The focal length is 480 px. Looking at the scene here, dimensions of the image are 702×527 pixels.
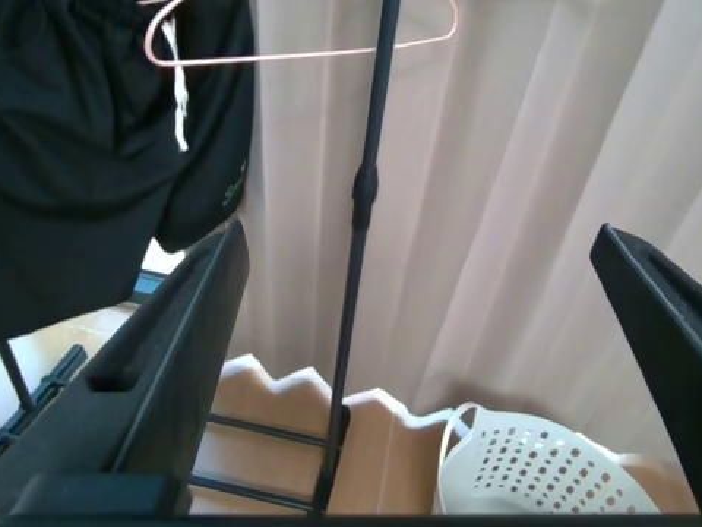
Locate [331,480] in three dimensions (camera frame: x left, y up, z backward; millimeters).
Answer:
(45, -530, -1154)

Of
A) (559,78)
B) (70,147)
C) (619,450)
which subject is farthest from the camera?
(619,450)

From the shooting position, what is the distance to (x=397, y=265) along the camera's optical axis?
109.5 cm

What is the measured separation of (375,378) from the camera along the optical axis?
1362mm

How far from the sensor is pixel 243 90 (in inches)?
31.43

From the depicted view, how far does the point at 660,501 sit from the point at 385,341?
86.0 cm

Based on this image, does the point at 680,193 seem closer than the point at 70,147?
No

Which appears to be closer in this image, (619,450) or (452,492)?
(452,492)

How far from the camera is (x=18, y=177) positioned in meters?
0.568

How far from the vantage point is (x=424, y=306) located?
111.4cm

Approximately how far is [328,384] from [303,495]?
31.4 cm

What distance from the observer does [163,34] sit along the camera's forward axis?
0.600 metres

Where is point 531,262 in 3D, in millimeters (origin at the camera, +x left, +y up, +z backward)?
(-379, 1, -962)

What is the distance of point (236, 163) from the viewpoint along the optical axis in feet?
2.845

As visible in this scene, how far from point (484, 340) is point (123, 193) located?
84.4cm

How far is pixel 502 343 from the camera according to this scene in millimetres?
1106

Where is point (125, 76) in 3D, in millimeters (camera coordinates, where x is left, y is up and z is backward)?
(277, 230, -600)

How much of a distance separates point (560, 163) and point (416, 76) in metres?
0.303

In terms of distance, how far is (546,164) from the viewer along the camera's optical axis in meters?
0.842

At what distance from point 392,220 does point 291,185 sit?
0.728ft

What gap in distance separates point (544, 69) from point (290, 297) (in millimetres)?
760

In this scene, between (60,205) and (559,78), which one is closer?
(60,205)

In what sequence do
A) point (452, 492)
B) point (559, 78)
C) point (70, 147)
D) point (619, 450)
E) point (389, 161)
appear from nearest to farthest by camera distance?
point (70, 147) → point (559, 78) → point (389, 161) → point (452, 492) → point (619, 450)
